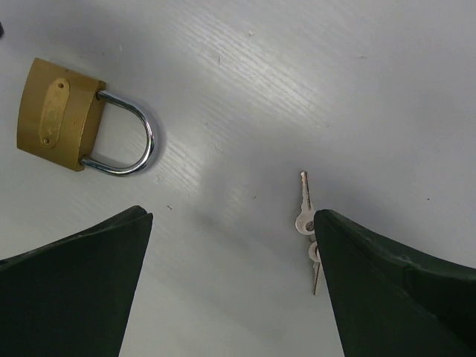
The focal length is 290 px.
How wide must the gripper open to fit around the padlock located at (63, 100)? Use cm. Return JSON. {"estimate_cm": 6.4}
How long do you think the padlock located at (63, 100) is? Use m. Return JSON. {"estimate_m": 0.097}
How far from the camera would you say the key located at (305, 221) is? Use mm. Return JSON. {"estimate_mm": 200}
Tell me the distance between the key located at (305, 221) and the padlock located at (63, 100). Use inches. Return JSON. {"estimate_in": 7.2}
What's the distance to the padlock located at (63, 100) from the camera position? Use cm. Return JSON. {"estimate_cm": 19.5}
